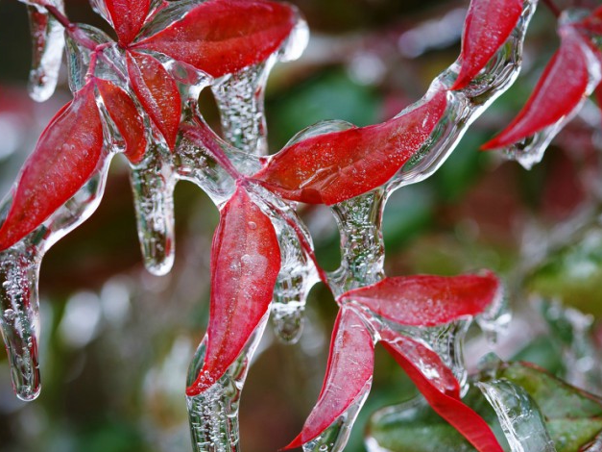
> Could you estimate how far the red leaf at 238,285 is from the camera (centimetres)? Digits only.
25.4
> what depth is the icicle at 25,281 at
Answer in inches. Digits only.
10.2
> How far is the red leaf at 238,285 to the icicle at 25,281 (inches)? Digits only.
1.8
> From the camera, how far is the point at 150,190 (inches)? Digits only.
10.6
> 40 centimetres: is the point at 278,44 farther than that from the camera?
no
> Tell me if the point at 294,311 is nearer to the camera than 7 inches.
no
